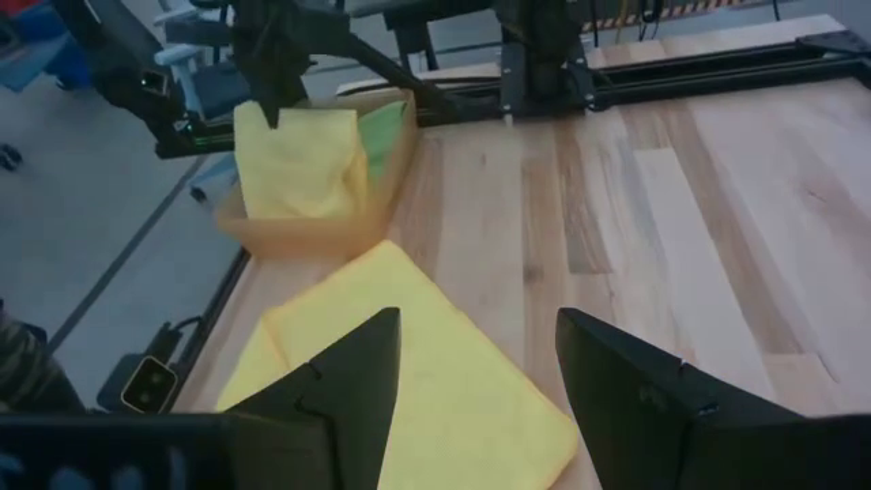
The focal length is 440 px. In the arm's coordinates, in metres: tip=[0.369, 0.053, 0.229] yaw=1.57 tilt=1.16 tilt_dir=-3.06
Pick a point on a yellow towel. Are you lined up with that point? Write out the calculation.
Yellow towel: at (301, 161)
Where the gripper would land if lowered straight down: below the picture
Error right in the picture ≈ -0.180 m
Error up in the picture ≈ 0.326 m
Picture right, in the arm's axes = (cos(yaw), sin(yaw)) = (cos(1.57), sin(1.57)) = (0.001, 1.000)
Picture up, in the arm's axes = (-sin(yaw), cos(yaw)) = (-1.000, 0.001)
Move = error right × picture right + error up × picture up = -0.180 × (0.001, 1.000) + 0.326 × (-1.000, 0.001) = (-0.326, -0.180) m
Target = tip + move = (0.369, 0.053) + (-0.326, -0.180) = (0.043, -0.127) m
Distance to move = √((-0.326)² + (-0.180)²) = 0.372 m
Lined up (within 0.02 m)? 0.372 ≥ 0.02, so no
